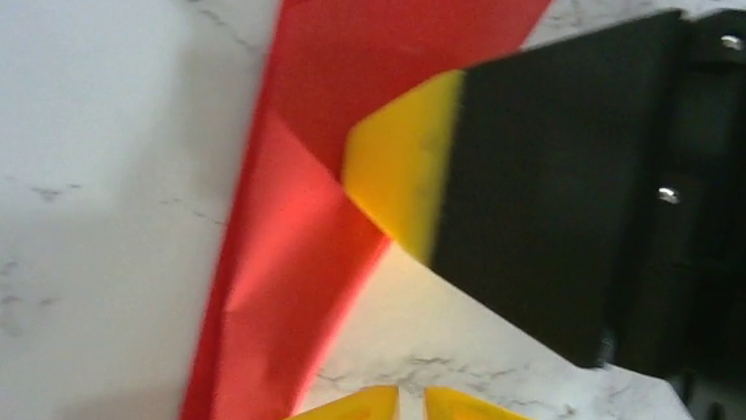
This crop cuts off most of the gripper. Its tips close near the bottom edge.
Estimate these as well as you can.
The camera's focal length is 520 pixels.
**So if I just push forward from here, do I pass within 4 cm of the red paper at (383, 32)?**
no

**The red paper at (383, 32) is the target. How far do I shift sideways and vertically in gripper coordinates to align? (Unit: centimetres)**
0.8 left, 5.7 up

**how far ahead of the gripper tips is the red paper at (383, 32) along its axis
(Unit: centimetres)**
7.1

